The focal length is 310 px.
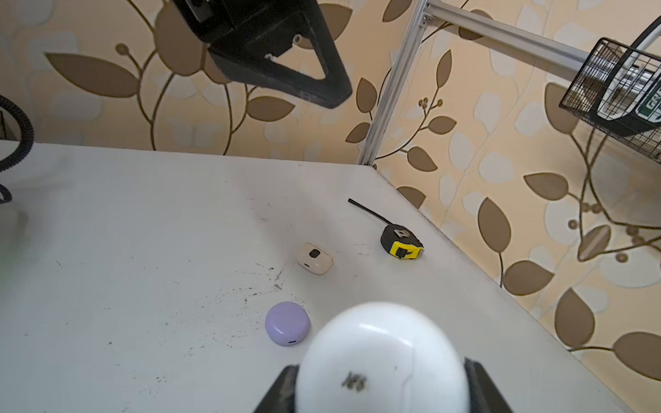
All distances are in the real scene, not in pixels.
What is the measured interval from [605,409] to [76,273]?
72.4 centimetres

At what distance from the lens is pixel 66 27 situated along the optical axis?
0.521 m

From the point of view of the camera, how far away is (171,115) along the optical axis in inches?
25.59

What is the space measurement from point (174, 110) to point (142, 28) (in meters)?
0.135

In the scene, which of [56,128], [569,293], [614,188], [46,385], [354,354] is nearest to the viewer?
[354,354]

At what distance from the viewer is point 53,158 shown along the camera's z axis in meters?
0.515

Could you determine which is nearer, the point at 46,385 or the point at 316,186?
the point at 46,385

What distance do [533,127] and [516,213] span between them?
6.54 inches

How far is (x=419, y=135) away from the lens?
2.638 feet

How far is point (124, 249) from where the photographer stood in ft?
1.356

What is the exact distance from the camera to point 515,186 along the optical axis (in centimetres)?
59.5

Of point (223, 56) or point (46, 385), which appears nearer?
point (223, 56)

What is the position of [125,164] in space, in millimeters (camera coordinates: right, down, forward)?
(-328, -64, 556)

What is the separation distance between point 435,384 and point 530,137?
648mm

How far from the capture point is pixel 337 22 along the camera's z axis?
692 mm

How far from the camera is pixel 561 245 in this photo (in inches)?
20.67

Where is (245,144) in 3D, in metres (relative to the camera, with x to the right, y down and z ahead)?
(-0.191, -0.136, 0.754)

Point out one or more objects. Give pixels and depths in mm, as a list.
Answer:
- white charging case [380, 397]: 76 mm
